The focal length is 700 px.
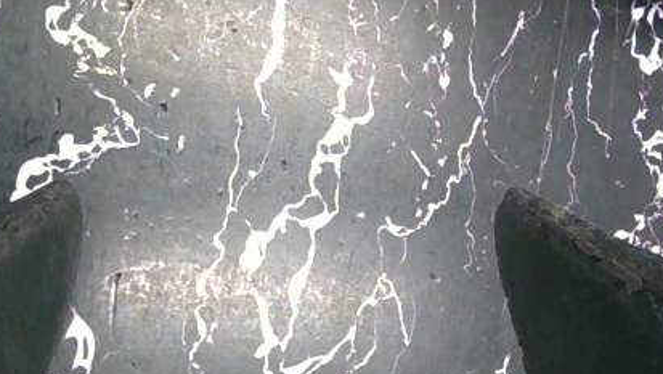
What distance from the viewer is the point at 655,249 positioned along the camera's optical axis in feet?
1.391

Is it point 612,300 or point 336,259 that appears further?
point 336,259

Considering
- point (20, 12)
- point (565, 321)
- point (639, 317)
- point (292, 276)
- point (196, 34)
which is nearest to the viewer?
point (639, 317)

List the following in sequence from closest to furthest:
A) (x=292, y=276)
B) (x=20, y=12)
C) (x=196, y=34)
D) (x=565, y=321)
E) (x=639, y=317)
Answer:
(x=639, y=317) < (x=565, y=321) < (x=20, y=12) < (x=196, y=34) < (x=292, y=276)

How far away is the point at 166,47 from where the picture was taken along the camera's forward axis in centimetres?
31.0

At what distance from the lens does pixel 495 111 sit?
0.374 meters

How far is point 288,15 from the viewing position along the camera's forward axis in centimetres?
32.8

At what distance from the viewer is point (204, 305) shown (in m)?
0.334

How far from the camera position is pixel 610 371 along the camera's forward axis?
0.100 meters

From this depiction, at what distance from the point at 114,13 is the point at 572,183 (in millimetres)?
262

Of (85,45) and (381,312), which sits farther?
(381,312)

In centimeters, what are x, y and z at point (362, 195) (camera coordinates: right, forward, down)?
(1.5, 35.4, 0.3)

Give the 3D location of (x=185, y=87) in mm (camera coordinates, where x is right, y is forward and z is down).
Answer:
(-68, 316, -46)

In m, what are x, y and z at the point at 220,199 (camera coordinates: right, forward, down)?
(-0.053, 0.329, 0.006)

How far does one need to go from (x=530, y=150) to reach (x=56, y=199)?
301 mm

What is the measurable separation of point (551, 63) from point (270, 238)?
181mm

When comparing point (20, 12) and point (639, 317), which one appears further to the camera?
point (20, 12)

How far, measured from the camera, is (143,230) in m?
0.319

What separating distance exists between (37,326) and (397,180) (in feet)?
0.828

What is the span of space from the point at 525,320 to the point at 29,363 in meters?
0.090

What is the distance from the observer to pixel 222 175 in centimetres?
32.8

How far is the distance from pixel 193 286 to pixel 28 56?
0.422ft

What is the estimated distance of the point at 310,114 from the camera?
1.112ft
